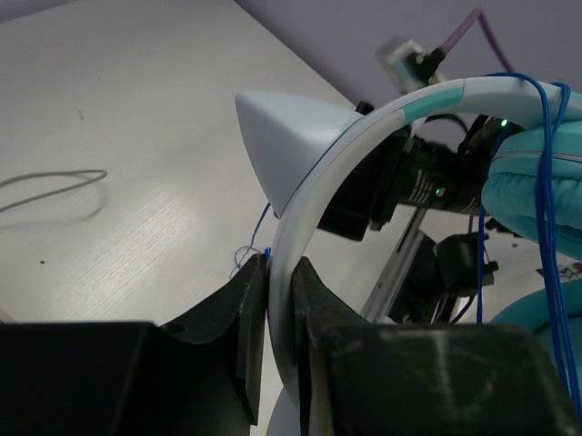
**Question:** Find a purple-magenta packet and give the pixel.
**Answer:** I'd need a view that shows the purple-magenta packet, and this one doesn't.

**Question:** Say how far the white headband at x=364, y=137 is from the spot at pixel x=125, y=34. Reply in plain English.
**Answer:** Between the white headband at x=364, y=137 and the spot at pixel x=125, y=34, the distance is 65.3 centimeters.

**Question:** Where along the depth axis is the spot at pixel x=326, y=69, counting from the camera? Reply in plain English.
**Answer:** From the look of it, the spot at pixel x=326, y=69 is 78.0 centimeters from the camera.

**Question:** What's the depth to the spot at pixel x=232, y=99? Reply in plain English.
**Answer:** In this image, the depth of the spot at pixel x=232, y=99 is roughly 64.7 centimeters.

